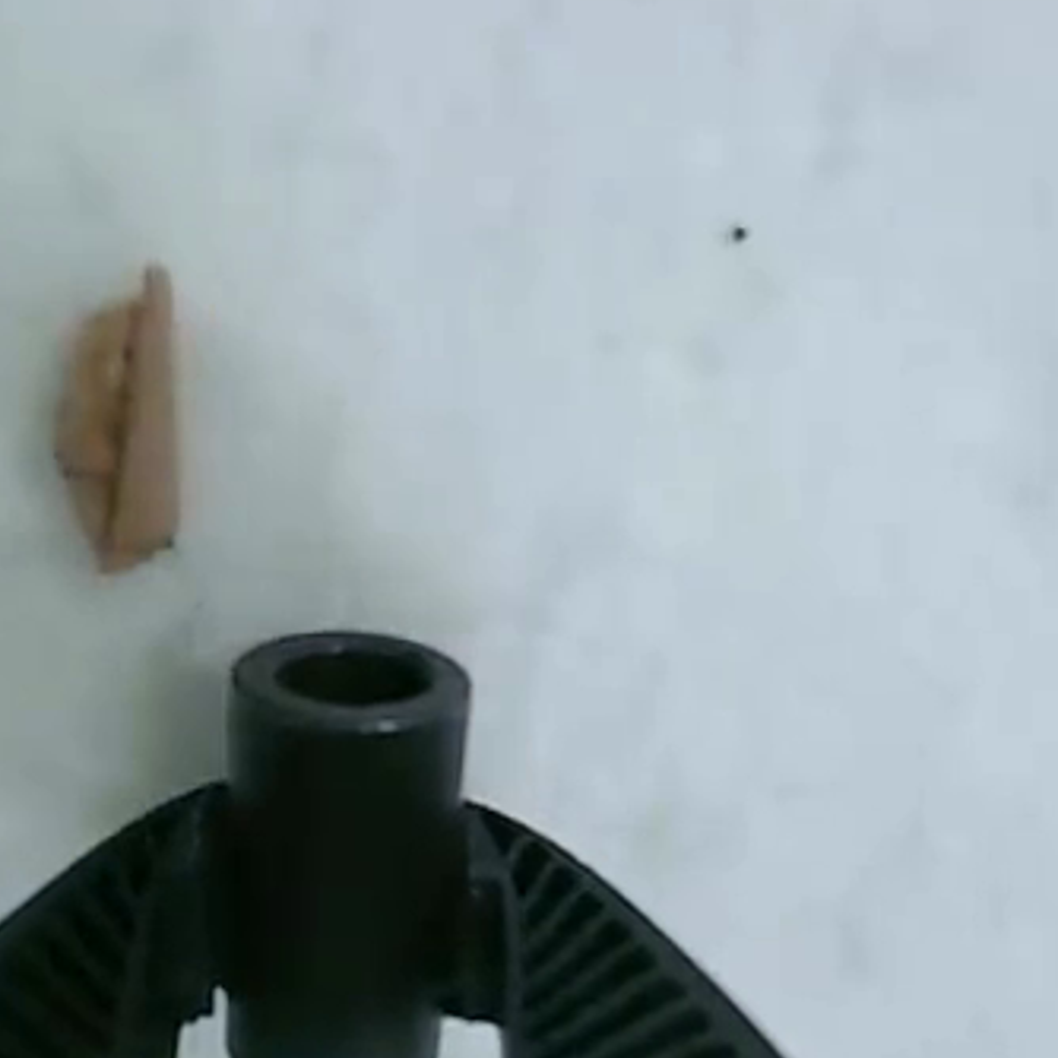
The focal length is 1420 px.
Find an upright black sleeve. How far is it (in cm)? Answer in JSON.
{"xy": [346, 847], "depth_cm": 10.9}
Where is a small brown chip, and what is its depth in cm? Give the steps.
Pixel: (121, 419)
Endpoints: (117, 302), (117, 568)
Size in the image = 568 − 302 = 266 px
Actual size ≈ 2.0 cm
Distance from the camera = focal length × actual size / size in the image = 1420 × 2.0 / 266 = 10.7 cm
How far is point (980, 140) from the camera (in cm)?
10.9
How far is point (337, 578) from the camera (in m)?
0.119
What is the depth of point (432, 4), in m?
0.104
